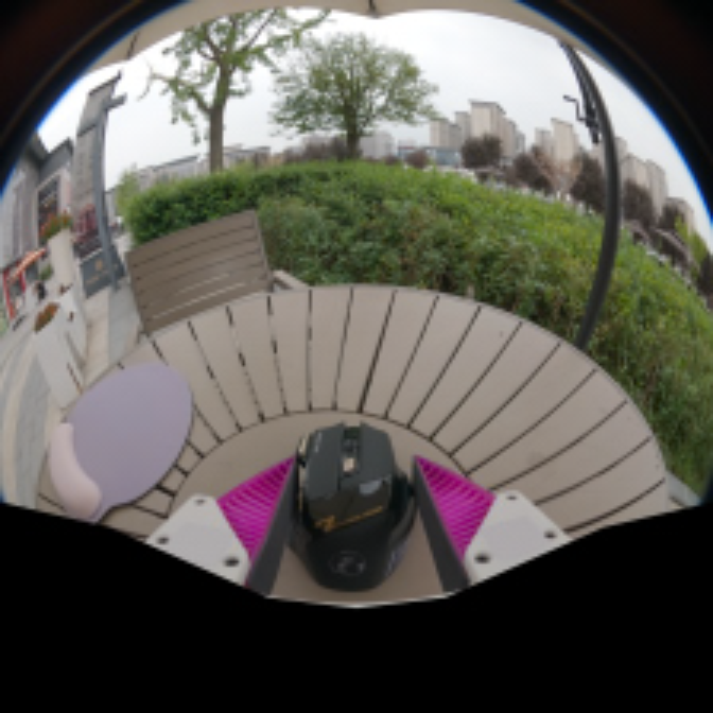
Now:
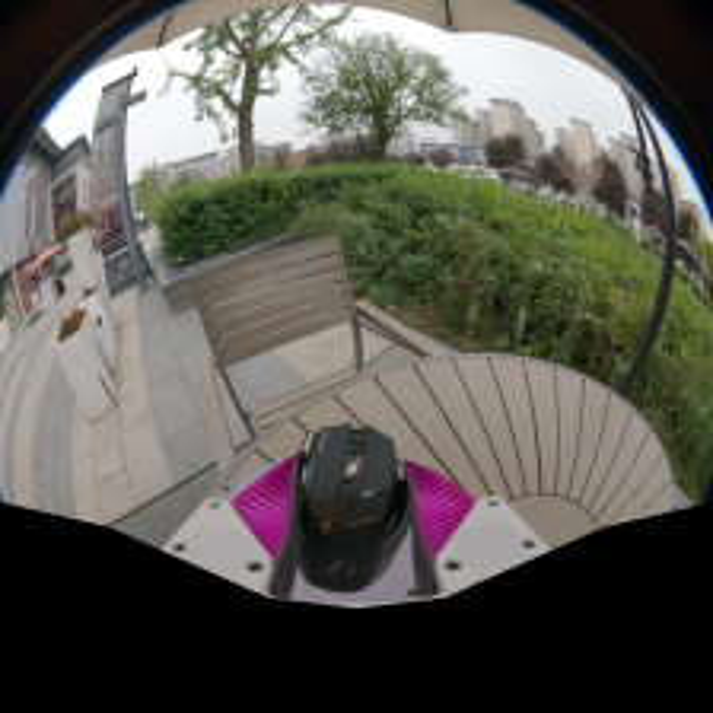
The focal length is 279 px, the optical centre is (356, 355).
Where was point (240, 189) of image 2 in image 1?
[204, 187]
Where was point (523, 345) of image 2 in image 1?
hidden
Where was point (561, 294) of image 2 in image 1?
[511, 268]
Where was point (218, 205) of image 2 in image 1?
[182, 203]
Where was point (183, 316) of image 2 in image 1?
hidden
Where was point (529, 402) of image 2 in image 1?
[385, 320]
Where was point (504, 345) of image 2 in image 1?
hidden
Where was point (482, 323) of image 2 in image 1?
hidden
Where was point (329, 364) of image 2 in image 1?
hidden
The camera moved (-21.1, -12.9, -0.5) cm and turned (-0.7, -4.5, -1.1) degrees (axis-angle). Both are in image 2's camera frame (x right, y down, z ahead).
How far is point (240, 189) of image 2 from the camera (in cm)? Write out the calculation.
Match in image 1: (204, 187)
Lens distortion: too large to triangulate
Depth by eye ~ 249.6 cm
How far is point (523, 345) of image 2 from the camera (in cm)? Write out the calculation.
Match in image 1: hidden, so can't triangulate
Depth by eye ~ 148.5 cm
